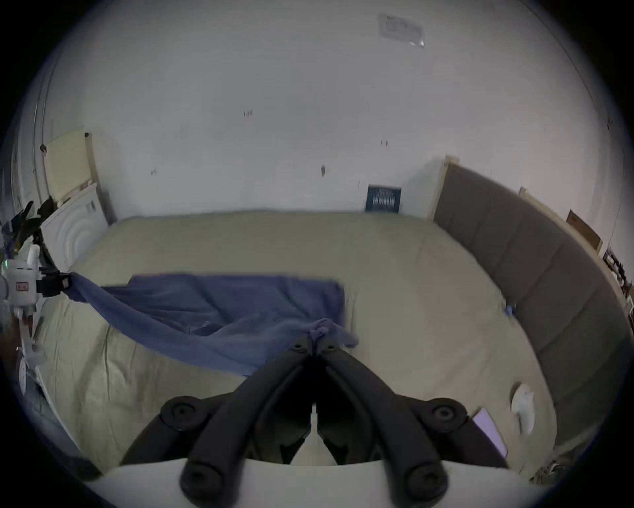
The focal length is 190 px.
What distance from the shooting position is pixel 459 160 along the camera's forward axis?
2.141 feet

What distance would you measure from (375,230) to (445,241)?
291mm

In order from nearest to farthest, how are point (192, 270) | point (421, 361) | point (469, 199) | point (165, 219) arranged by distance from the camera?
point (421, 361) → point (192, 270) → point (469, 199) → point (165, 219)

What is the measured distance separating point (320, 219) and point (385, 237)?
0.279 metres

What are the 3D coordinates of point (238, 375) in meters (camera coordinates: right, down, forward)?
(-0.134, 0.205, 0.259)

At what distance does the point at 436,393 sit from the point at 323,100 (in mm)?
981

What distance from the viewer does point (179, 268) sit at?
502 mm

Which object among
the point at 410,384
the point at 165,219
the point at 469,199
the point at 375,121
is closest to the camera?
the point at 410,384

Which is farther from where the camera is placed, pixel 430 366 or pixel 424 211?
pixel 424 211

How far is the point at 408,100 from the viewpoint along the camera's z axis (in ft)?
1.874

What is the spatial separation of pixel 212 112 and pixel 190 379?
0.977 m

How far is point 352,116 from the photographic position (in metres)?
0.644

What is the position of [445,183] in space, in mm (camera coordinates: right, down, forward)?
(609, -337, 718)

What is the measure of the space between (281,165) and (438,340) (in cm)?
85.8

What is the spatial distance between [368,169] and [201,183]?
2.748 feet

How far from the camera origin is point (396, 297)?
1.414ft

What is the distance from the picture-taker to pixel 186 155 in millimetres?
720

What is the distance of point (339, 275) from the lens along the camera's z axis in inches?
19.57

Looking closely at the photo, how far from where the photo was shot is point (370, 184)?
2.727ft

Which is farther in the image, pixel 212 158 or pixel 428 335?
pixel 212 158

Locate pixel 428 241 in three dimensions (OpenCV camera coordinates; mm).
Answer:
(419, -47, 630)

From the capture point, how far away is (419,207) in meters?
0.878

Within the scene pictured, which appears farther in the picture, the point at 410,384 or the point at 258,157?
the point at 258,157
